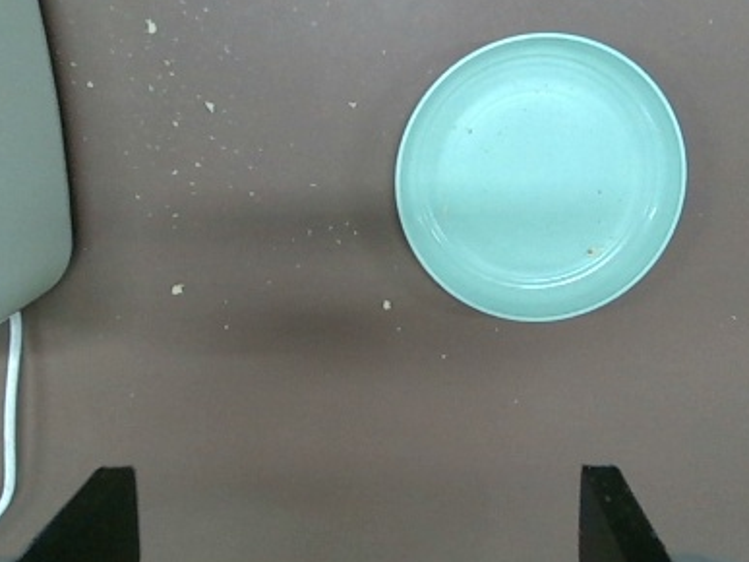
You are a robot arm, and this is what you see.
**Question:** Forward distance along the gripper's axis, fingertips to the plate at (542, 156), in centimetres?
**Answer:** Something like 36.6cm.

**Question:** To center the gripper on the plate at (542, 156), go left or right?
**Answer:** Right!

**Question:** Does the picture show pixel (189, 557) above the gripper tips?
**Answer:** No.

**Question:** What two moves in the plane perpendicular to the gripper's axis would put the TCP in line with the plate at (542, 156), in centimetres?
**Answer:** Shift 10.3cm to the right and 6.0cm up.

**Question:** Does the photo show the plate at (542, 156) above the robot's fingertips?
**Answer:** Yes.

